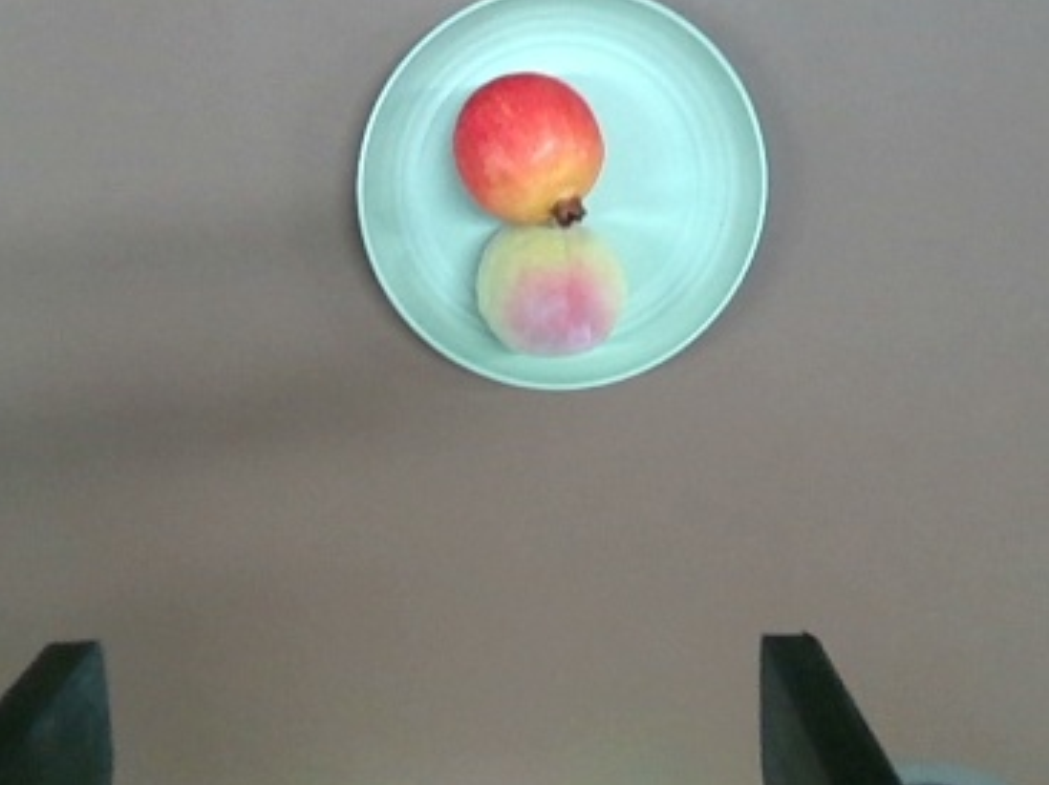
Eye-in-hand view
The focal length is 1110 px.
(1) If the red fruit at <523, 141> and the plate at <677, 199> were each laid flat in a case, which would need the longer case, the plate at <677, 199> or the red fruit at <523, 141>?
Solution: The plate.
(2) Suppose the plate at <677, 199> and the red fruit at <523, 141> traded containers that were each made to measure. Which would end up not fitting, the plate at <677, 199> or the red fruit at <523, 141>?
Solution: The plate.
